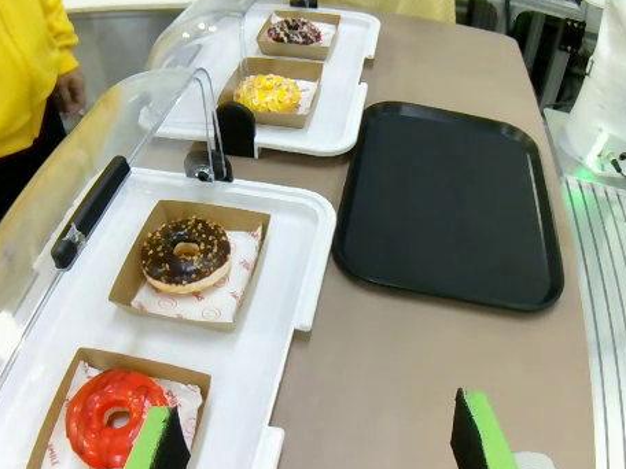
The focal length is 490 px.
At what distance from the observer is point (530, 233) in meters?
0.58

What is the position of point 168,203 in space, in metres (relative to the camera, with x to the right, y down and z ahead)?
(-0.162, -0.036, 0.539)

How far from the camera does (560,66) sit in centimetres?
192.8

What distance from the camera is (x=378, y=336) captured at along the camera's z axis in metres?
0.47

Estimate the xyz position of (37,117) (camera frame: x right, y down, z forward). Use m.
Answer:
(-0.445, -0.201, 0.711)

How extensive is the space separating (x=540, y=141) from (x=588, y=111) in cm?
25.4

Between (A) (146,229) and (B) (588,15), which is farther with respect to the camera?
(B) (588,15)

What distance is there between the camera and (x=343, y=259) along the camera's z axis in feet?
1.73

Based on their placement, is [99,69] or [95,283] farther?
[99,69]

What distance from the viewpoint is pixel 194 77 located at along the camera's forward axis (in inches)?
17.49

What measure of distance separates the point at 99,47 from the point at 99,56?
30mm

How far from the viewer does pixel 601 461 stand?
0.50 meters

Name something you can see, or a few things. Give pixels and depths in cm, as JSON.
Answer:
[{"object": "black tray", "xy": [450, 200], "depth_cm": 60.8}, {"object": "red-glazed donut", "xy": [118, 420], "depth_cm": 37.7}]

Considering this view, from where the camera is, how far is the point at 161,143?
67.2 cm

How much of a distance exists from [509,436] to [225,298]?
307mm

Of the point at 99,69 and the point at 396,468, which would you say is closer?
the point at 396,468

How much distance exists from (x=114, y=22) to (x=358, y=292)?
1017mm

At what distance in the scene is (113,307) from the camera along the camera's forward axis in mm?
476
